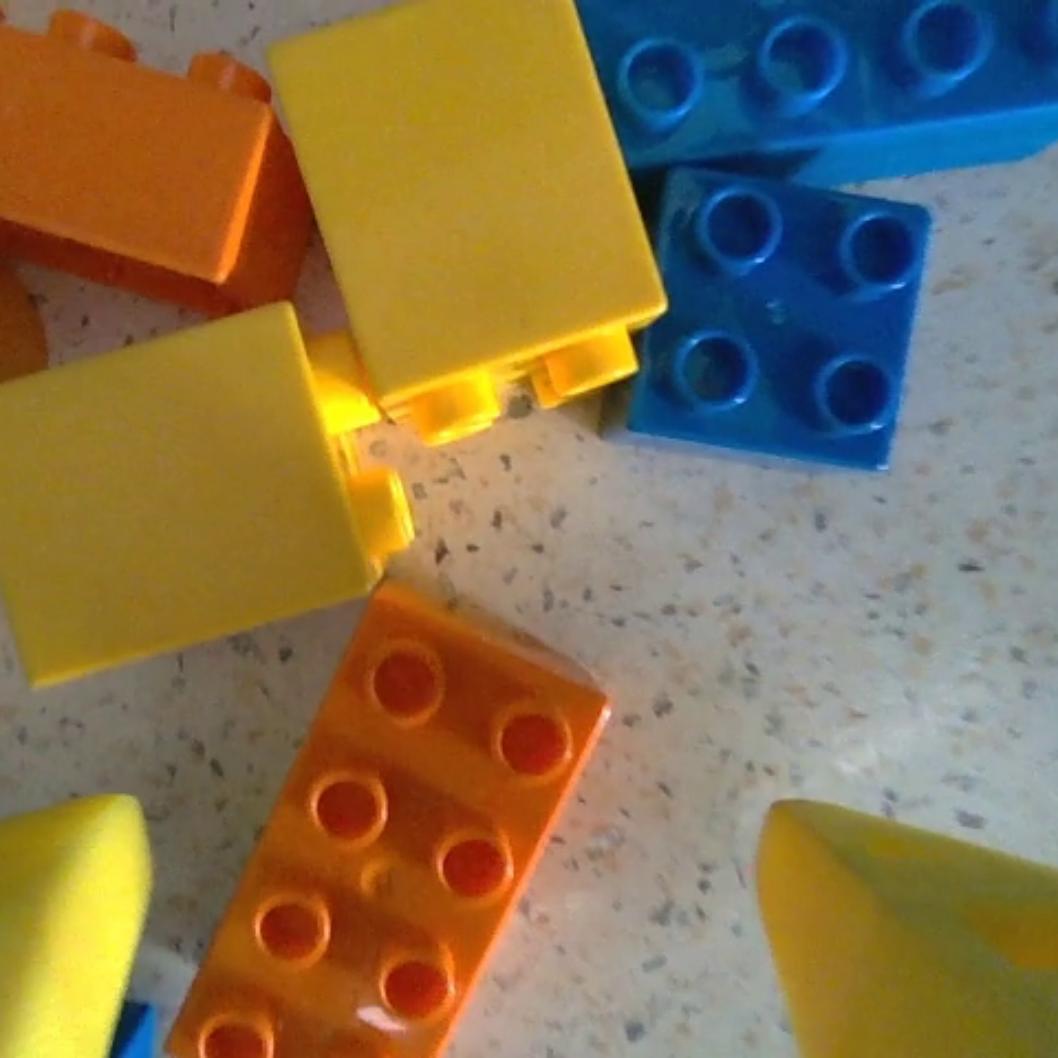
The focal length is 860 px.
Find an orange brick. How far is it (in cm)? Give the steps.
Location: (395, 860)
Opposite edges: (273, 810), (511, 921)
Size in pixels = sqrt((511 - 273)^2 + (921 - 810)^2) = 263 px
Real size ≈ 3.1 cm
Distance from the camera = focal length * real size / size in pixels = 860 * 3.1 / 263 = 10.1 cm
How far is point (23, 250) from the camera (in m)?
0.104
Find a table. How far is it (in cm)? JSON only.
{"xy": [880, 640], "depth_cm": 12.0}
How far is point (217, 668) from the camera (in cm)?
12.1
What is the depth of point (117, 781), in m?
0.122
